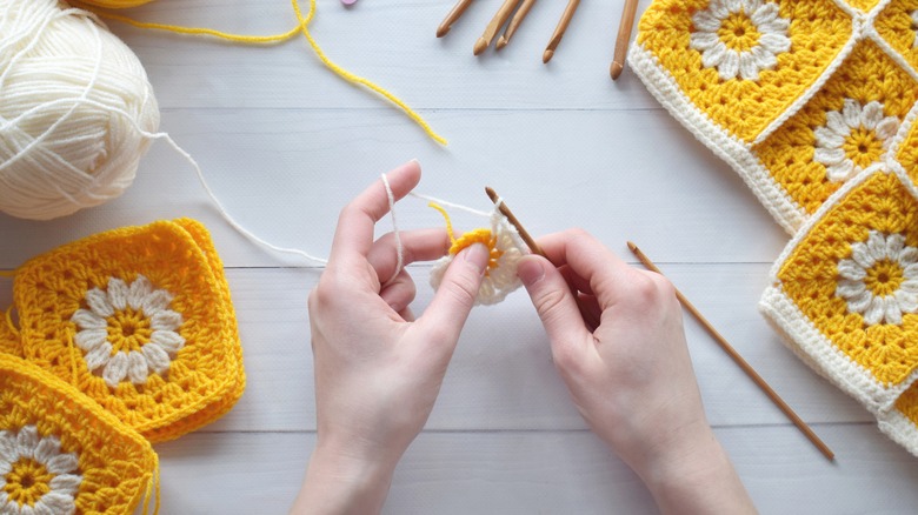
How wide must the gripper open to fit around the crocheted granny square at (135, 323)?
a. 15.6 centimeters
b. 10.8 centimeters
b
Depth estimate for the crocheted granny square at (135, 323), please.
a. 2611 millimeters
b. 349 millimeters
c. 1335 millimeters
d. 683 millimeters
d
